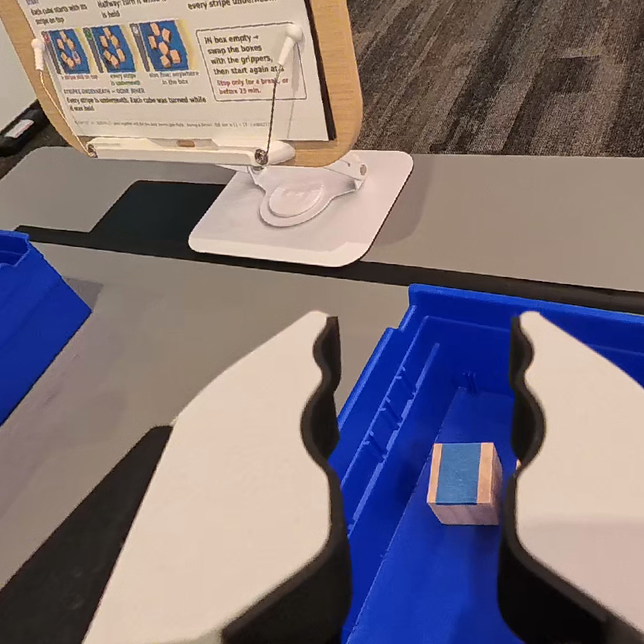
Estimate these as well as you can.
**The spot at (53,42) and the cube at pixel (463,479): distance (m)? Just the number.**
0.49

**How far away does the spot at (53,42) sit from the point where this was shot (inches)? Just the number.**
21

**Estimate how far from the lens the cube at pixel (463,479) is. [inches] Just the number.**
13

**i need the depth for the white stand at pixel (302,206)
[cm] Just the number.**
62

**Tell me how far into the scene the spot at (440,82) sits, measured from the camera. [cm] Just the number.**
209

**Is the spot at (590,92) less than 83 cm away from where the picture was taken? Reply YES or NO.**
NO

